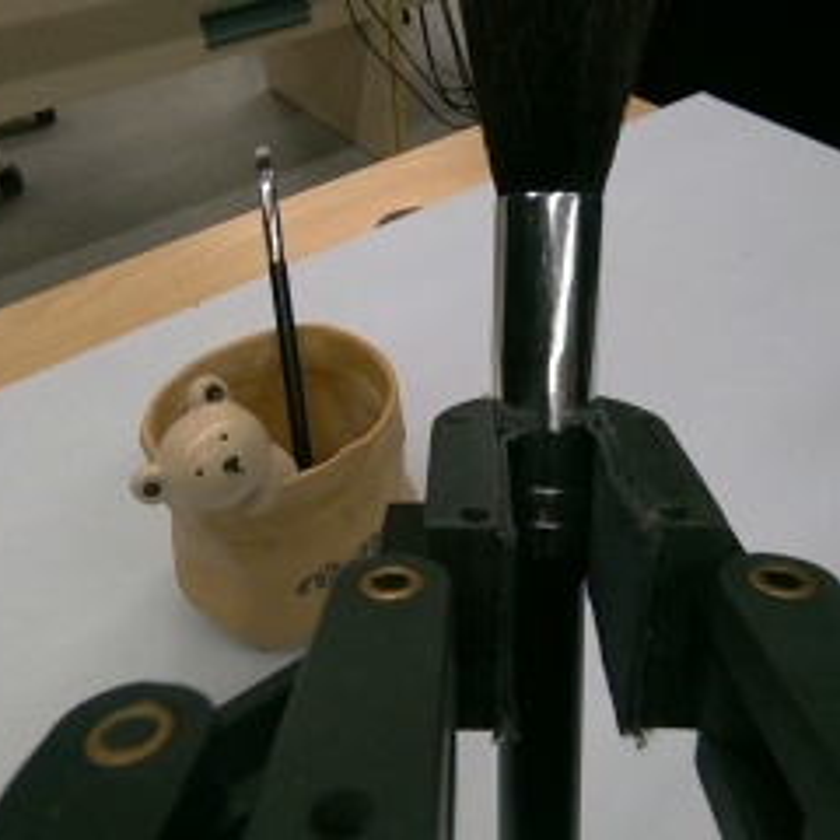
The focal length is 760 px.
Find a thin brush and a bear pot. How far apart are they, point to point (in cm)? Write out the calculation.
Thin brush: pixel (288, 316), depth: about 24.9 cm
Bear pot: pixel (281, 509), depth: about 21.0 cm
Gap in the image plane: about 5.9 cm
Depth gap = 24.9 - 21.0 = 3.9 cm
Distance = sqrt(gap in the image plane^2 + depth gap^2) = sqrt(5.9^2 + 3.9^2) = 7.1 cm
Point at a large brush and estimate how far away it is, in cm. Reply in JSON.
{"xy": [547, 295], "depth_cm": 8.2}
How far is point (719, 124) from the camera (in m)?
0.520
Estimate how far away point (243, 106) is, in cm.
196.8
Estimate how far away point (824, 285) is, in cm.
39.0
